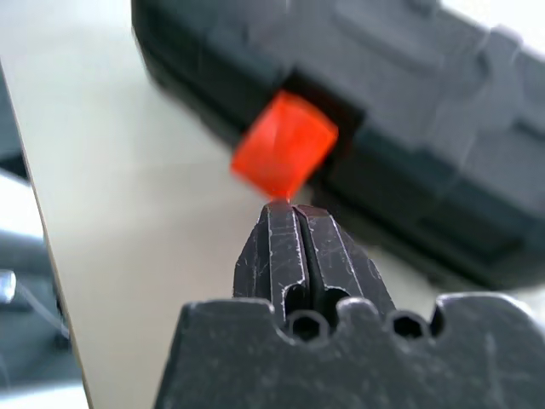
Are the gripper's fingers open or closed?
The gripper's fingers are closed, or very nearly so, with their tips together.
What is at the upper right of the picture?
It looks like a dark plastic case with a bright red-orange part on its edge.
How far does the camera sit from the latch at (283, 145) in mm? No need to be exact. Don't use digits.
One hundred twenty-four millimetres.
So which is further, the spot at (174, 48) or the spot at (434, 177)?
The spot at (174, 48).
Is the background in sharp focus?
No, the background beyond the gripper is blurry.
